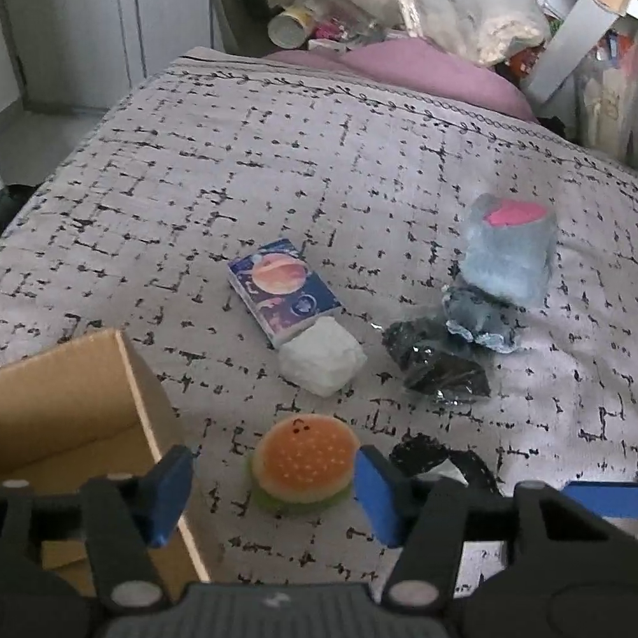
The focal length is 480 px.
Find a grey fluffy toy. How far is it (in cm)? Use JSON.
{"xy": [508, 249], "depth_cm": 29.0}
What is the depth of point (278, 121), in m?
0.443
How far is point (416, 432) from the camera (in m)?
0.280
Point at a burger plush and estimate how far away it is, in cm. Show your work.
Pixel: (304, 466)
Endpoints: (293, 505), (313, 413)
Size in pixels = √((313 − 293)² + (505 − 413)²) = 94 px
Physical size ≈ 5.1 cm
Depth = focal length × physical size ÷ size in pixels = 480 × 5.1 ÷ 94 = 26.0 cm
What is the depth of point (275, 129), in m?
0.437
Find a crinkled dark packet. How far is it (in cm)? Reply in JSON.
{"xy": [435, 364], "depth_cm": 26.5}
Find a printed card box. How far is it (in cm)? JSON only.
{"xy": [282, 291], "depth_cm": 31.6}
